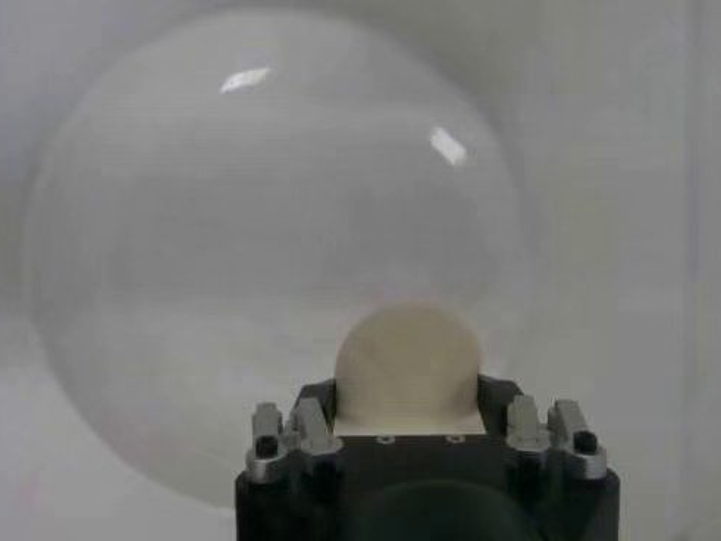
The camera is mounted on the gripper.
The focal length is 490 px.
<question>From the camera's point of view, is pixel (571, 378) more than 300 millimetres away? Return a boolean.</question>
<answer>True</answer>
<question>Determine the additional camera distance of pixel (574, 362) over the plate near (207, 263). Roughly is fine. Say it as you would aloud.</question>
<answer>Seventy-seven millimetres</answer>
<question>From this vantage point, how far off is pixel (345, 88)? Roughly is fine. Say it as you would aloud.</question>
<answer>Three hundred nineteen millimetres</answer>
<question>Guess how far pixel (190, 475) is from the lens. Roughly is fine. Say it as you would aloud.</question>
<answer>Two hundred ninety-three millimetres</answer>
